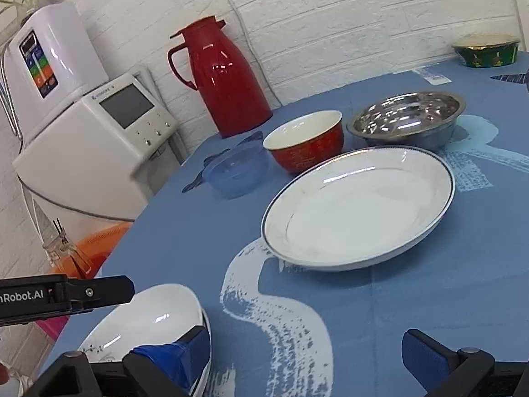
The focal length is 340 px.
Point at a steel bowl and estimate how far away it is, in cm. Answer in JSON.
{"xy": [401, 118], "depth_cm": 40.1}
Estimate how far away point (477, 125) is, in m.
0.378
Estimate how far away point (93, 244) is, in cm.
82.6
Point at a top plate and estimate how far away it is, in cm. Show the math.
Position in the image: (364, 206)
Opposite edges: (266, 242), (452, 175)
Size in pixels = √((452 - 266)² + (242 - 175)²) = 198 px
Physical size ≈ 17.0 cm
Distance from the camera = focal length × physical size / size in pixels = 340 × 17.0 / 198 = 29.2 cm
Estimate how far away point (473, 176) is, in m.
0.300
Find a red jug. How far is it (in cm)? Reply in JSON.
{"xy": [227, 85], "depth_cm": 68.4}
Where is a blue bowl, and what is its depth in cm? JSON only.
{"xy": [237, 172], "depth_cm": 42.5}
